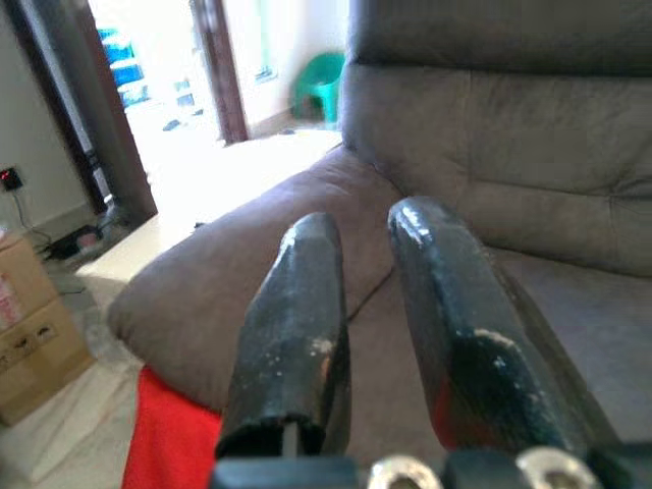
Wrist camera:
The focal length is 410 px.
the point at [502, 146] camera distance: 29.1 inches
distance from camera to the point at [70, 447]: 38.5 inches
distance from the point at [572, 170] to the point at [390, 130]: 13.1 inches
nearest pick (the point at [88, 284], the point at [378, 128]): The point at [378, 128]
